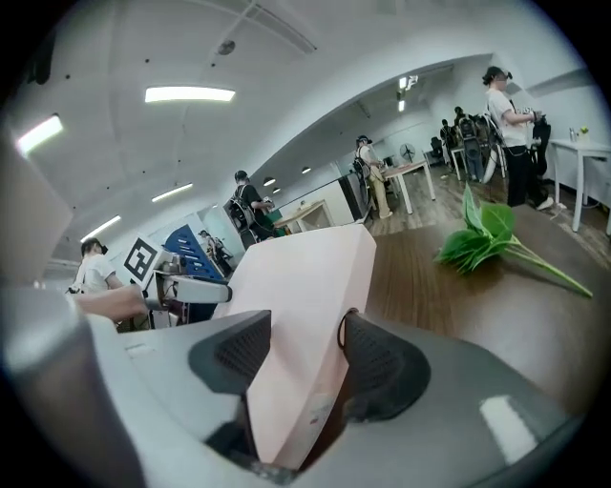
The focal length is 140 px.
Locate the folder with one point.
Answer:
[306,306]

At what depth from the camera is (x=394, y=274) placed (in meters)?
0.263

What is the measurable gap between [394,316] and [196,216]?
6009mm

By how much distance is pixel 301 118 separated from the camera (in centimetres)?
217.3

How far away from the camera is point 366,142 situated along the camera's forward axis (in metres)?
2.027

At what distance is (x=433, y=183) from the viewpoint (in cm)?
283.9

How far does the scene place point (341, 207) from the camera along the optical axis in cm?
269.3

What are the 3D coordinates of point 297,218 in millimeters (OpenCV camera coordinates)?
(-166, -362, 2159)

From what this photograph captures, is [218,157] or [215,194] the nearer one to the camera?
[218,157]

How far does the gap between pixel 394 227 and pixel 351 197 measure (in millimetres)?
997

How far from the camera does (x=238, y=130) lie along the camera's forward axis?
9.368ft

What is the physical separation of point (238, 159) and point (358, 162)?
3.219 m

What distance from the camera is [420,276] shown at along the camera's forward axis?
0.728 ft

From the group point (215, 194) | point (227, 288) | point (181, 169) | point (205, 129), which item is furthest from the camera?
point (215, 194)

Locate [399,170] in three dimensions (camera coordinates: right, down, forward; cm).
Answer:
(150.3, -119.7, 199.9)

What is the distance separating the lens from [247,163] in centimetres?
335.7

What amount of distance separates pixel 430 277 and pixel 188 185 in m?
5.052

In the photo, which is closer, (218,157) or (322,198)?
(322,198)
